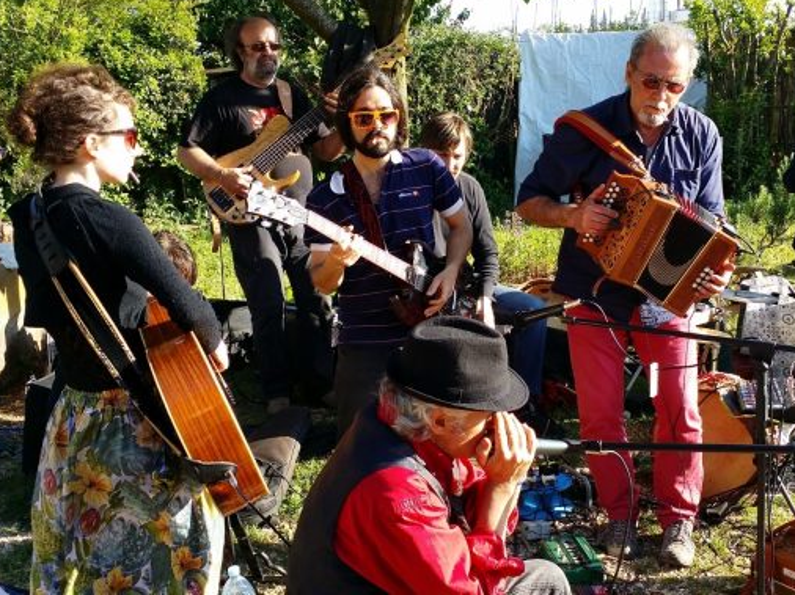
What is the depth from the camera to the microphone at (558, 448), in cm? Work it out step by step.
Opposite edges: (536, 442), (579, 446)
True size parallel to the image plane ~ 9.9 cm
Size in the image = sqrt((579 - 536)**2 + (446 - 442)**2) = 43 px
Focal length ~ 1030 px
Depth = focal length * true size / size in the image = 1030 * 9.9 / 43 = 237.1 cm
